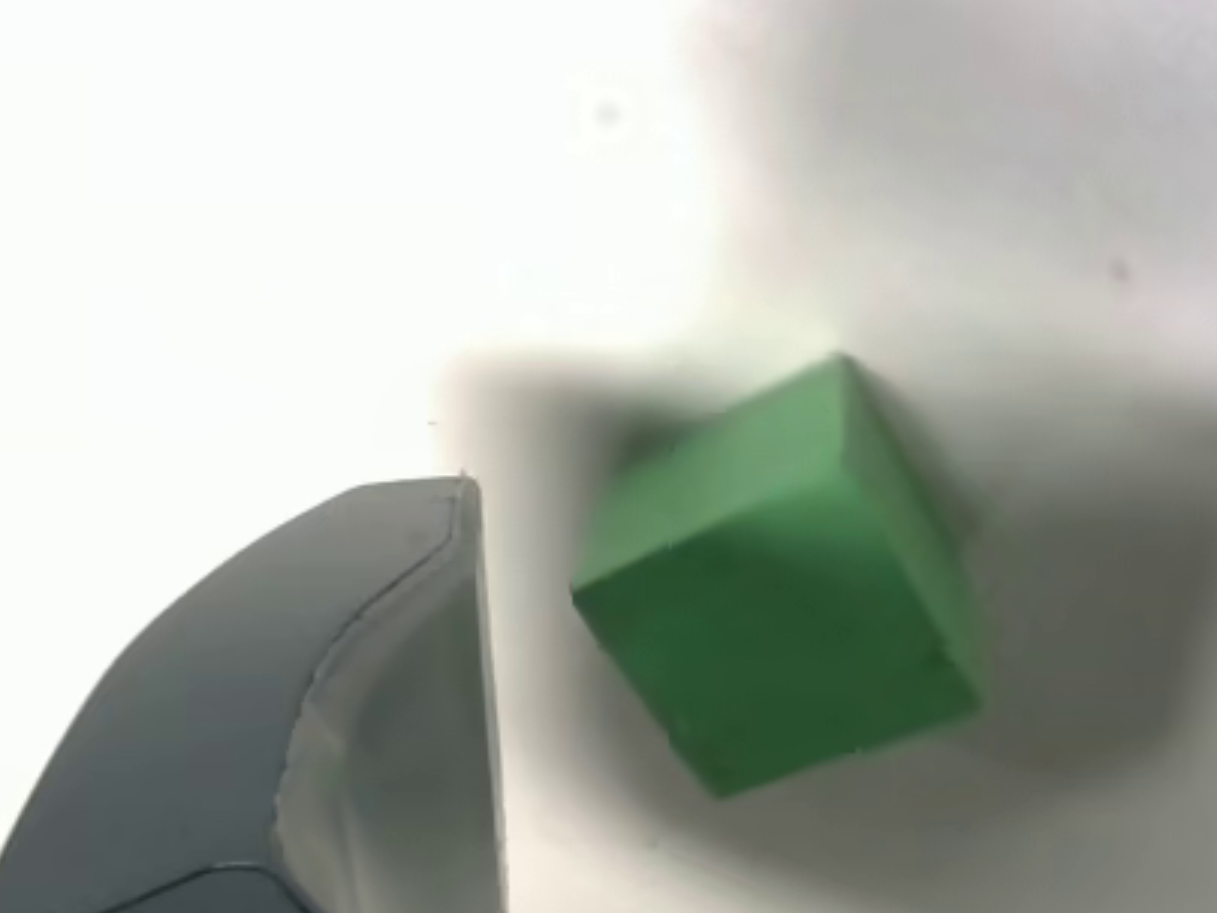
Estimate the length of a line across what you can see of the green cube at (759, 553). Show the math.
True size ≈ 5.2 cm
Edges: (688, 434), (874, 744)
Size in pixels = √((874 - 688)² + (744 - 434)²) = 362 px
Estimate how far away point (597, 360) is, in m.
0.181
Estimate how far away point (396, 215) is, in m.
0.177
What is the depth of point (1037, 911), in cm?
21.2
